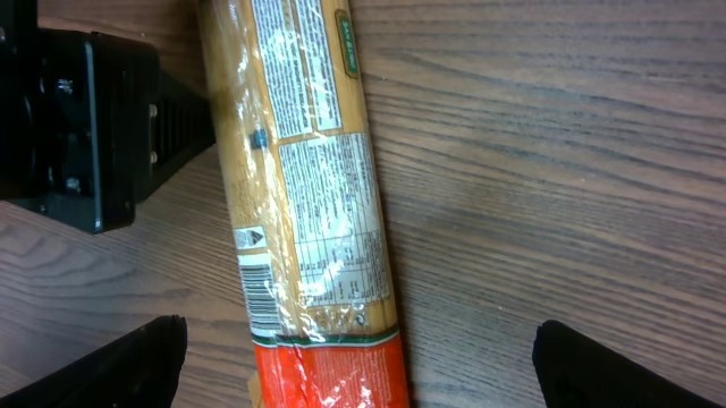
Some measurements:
What is the remaining forward travel for the fingers to reach the long pasta pack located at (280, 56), in centimeters? Round it. Answer in JSON.
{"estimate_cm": 11}
wrist cam says up or down from the tool axis for the long pasta pack? Answer in JSON.
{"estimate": "up"}
Which way is the long pasta pack from the gripper, left or right? Answer in JSON.
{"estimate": "left"}
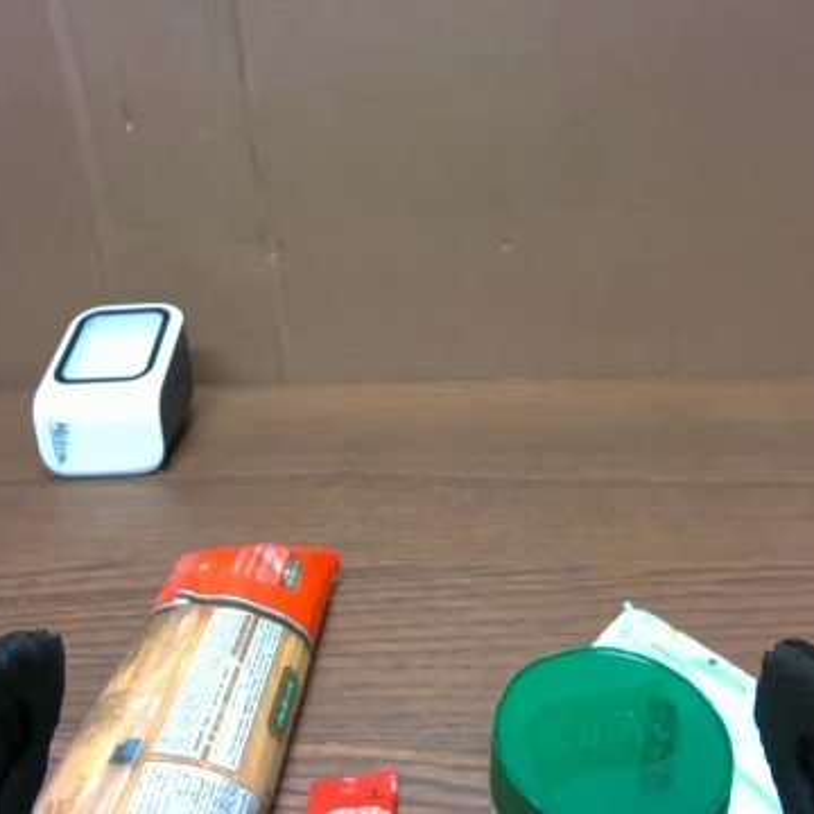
What is the remaining forward travel for the fingers to reach the green lid, in centimeters? Round it. Answer in JSON.
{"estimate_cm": 7}
wrist cam says up or down from the tool axis for the green lid? Answer in JSON.
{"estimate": "down"}
Which way is the green lid from the gripper, left or right? Answer in JSON.
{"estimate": "right"}
